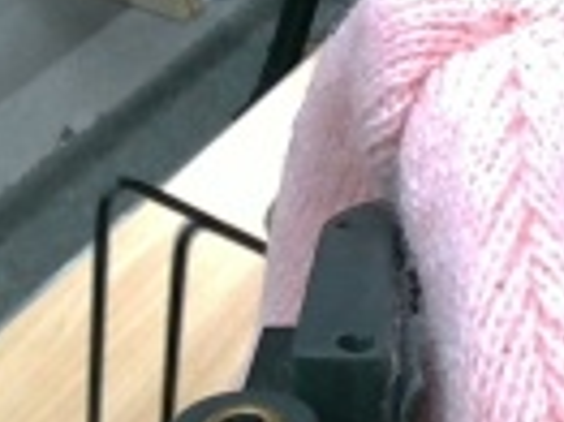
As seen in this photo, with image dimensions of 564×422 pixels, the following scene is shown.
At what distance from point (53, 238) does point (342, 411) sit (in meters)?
1.347

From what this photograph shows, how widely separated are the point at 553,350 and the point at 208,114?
1446 millimetres

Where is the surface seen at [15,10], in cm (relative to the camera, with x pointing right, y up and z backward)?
(-49.5, 37.7, -185.4)

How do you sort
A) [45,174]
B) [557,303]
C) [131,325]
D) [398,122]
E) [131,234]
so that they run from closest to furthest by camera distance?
[557,303] → [398,122] → [131,325] → [131,234] → [45,174]

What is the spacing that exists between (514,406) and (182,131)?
1433 millimetres

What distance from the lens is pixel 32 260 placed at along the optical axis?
1.362 metres

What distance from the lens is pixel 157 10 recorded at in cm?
174.6

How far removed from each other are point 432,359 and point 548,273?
13mm

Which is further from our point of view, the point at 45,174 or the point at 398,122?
the point at 45,174

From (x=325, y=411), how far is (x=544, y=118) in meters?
0.038

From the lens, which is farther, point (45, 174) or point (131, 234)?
point (45, 174)

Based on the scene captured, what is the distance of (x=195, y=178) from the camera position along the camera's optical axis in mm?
491

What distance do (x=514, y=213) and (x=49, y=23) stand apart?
1.798 m

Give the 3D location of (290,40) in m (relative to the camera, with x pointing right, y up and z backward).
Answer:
(0.018, 0.259, -1.445)

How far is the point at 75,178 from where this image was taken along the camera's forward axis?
1470mm

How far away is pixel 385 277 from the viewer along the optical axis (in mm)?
90

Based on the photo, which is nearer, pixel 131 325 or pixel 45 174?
pixel 131 325

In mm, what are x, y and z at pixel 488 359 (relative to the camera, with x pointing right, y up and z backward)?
(18, -13, -81)

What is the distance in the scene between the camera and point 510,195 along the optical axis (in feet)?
0.289

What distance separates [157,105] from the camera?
155.4cm

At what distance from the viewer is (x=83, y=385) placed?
0.414 meters

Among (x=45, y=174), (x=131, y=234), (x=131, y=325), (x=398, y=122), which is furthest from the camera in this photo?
(x=45, y=174)

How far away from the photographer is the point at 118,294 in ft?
1.469
